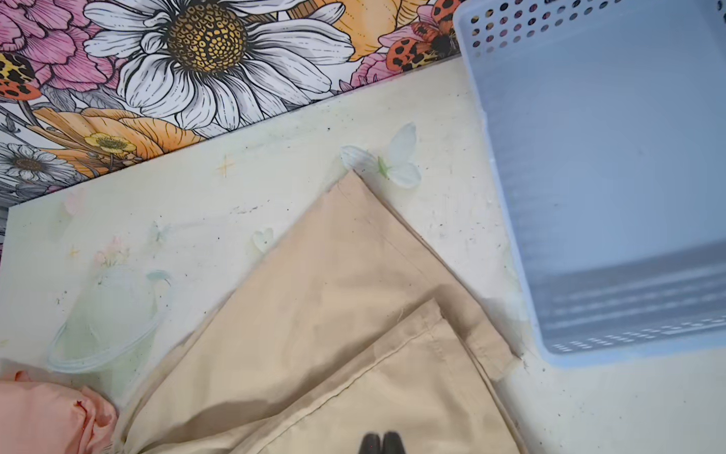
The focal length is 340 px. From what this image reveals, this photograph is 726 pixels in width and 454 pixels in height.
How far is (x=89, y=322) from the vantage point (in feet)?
1.85

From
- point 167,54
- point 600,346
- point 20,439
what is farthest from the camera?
point 20,439

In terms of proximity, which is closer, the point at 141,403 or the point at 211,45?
the point at 211,45

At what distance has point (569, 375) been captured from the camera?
313 millimetres

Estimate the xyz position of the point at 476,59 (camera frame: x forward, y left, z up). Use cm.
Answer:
(41.2, -13.5, 18.2)

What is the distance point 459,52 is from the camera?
1.527 feet

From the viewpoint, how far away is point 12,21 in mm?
389

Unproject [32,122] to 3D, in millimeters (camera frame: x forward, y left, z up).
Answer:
(529, 470, 137)

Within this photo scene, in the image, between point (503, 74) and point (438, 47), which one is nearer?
point (503, 74)

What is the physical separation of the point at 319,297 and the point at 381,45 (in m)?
0.31

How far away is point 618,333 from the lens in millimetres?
294

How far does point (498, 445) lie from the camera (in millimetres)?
307

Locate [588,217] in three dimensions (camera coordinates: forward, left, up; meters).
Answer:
(0.341, -0.232, 0.008)

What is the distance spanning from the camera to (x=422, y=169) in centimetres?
42.3

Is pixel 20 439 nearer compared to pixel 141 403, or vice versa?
pixel 141 403

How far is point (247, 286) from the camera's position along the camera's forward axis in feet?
1.54

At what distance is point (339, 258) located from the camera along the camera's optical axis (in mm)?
430

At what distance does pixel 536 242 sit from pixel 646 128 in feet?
0.50

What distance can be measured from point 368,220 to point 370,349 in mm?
143

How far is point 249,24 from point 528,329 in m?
0.43

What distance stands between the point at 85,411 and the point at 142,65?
17.53 inches

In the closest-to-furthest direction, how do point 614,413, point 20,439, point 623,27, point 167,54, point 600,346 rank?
1. point 600,346
2. point 614,413
3. point 623,27
4. point 167,54
5. point 20,439

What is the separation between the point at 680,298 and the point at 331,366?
360 millimetres
